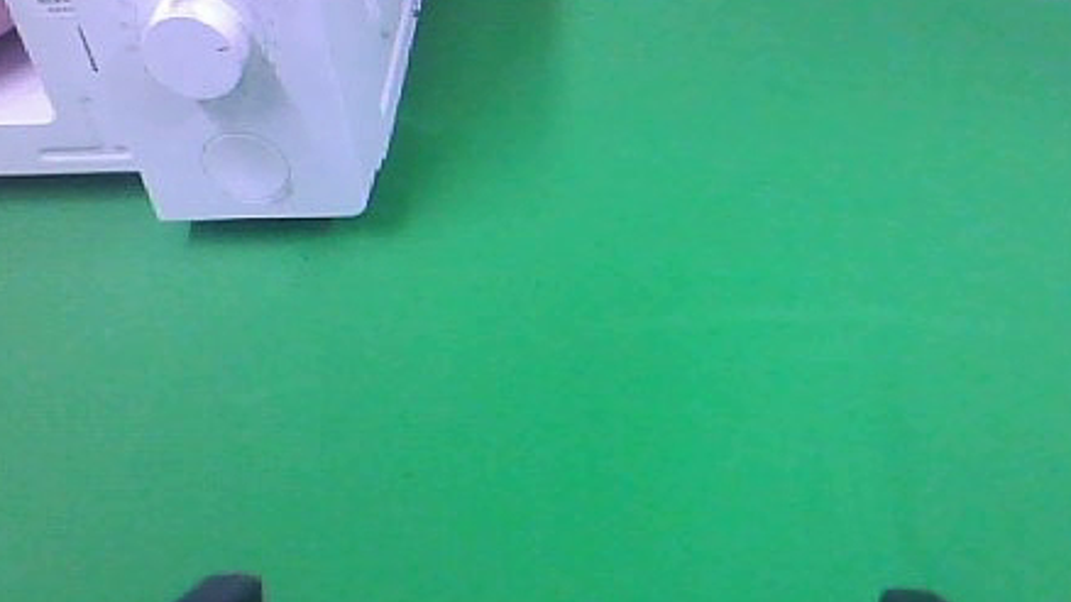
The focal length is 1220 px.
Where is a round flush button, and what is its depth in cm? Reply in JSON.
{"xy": [250, 172], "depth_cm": 50.9}
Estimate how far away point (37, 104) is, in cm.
52.6
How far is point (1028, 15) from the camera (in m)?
0.638
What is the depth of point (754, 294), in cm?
51.0
